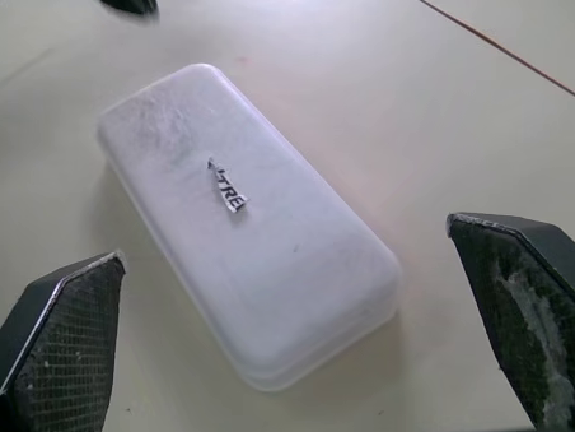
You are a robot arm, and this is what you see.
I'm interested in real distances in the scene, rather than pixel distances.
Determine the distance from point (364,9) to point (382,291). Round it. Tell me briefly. About 0.25 m apart.
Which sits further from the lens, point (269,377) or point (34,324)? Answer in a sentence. My answer is point (269,377).
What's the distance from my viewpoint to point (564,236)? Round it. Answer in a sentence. I'd say 0.08 m.
